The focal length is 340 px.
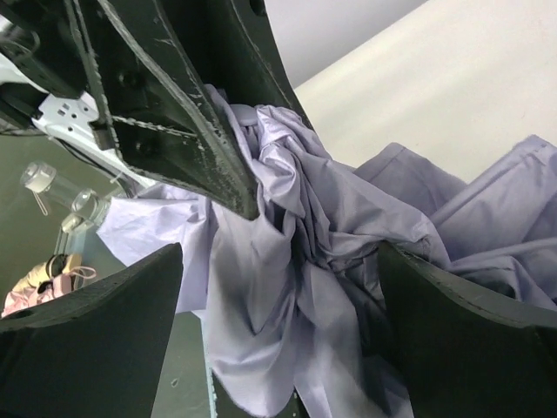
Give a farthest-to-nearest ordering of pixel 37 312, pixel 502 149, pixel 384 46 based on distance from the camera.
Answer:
pixel 384 46 → pixel 502 149 → pixel 37 312

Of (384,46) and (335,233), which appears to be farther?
(384,46)

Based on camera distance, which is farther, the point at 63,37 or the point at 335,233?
the point at 63,37

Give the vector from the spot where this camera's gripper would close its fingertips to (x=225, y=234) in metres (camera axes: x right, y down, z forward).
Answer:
(-0.022, -0.004, 0.002)

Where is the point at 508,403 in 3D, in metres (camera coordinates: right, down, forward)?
(0.047, 0.040, 0.068)

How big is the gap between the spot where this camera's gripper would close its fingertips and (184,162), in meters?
0.055

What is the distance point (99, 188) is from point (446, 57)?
83.1 cm

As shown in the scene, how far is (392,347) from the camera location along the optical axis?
13.3 centimetres

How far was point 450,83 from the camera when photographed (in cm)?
55.5

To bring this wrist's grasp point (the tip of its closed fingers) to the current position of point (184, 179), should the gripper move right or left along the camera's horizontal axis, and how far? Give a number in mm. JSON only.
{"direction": "left", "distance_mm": 42}

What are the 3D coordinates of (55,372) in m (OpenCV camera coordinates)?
(-0.043, 0.033, 0.066)

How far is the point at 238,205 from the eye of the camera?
0.135m

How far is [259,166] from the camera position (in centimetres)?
12.9

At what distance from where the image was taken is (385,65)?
0.648 metres

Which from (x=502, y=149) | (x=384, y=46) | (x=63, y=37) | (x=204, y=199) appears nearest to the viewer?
(x=204, y=199)

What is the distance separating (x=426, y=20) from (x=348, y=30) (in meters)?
0.156

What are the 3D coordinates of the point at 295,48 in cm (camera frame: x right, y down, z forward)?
(3.7, -33.5, 73.1)

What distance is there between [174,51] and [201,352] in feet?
1.585

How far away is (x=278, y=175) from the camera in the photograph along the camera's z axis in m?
0.127

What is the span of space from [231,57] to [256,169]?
0.215 feet

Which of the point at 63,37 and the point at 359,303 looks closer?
the point at 359,303

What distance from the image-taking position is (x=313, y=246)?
0.454 ft

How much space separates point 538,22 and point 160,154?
2.122ft

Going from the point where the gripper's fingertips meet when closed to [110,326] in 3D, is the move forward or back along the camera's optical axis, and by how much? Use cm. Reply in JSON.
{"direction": "back", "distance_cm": 6.3}

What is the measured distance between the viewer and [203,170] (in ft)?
0.479

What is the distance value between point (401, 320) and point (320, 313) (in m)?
0.030

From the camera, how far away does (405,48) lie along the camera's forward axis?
2.120 feet
